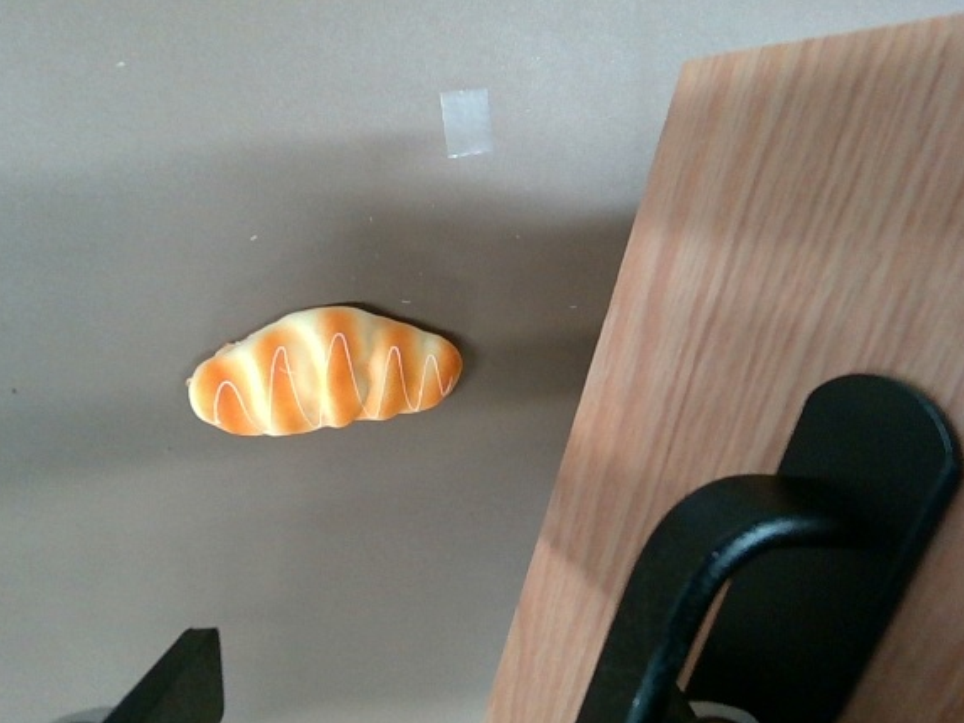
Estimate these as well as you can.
Prompt: In the wrist view, how should the gripper be shifted to sit in line with the small orange croissant-shaped toy? Tell me briefly.
Response: Just 5.0 cm to the left and 3.9 cm up.

Prompt: The small orange croissant-shaped toy — depth? Tell me briefly.
Response: Roughly 31.5 cm from the viewpoint.

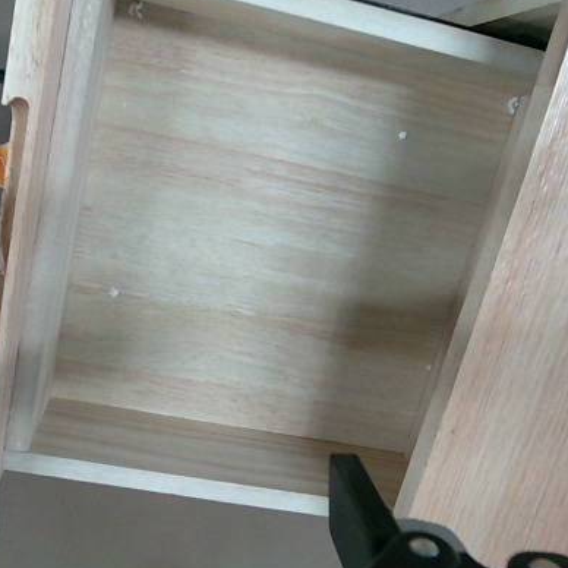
Prompt: In the wrist view, how should the gripper be shifted to sit in line with the drawer @ (255, 233)? Tell me briefly.
Response: Just 4.9 cm to the right and 3.2 cm up.

Prompt: The drawer @ (255, 233) — depth? Tell me briefly.
Response: Roughly 37.1 cm from the viewpoint.

